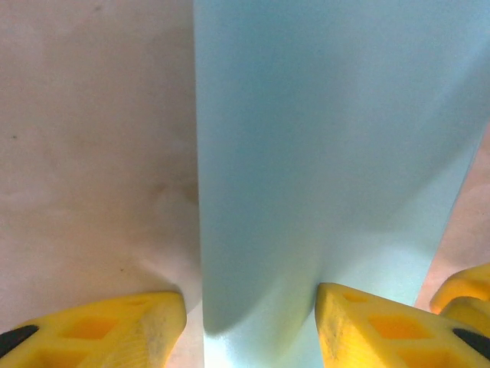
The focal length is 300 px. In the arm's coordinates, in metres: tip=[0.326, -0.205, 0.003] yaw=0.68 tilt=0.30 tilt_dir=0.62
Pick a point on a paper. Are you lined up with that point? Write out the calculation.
Paper: pixel (321, 153)
Where the gripper would land: (242, 296)
Error right in the image ≈ 0.016 m
Error up in the image ≈ 0.049 m
Image right, in the arm's axes = (cos(yaw), sin(yaw)) = (cos(0.68), sin(0.68)) = (0.778, 0.629)
Image up, in the arm's axes = (-sin(yaw), cos(yaw)) = (-0.629, 0.778)
Move = error right * image right + error up * image up = 0.016 * (0.778, 0.629) + 0.049 * (-0.629, 0.778) = (-0.018, 0.048) m
Goal = tip + move = (0.326, -0.205) + (-0.018, 0.048) = (0.308, -0.157) m
Distance to move = sqrt((-0.018)^2 + 0.048^2) = 0.051 m
Lined up (within 0.02 m)? 0.051 >= 0.02, so no
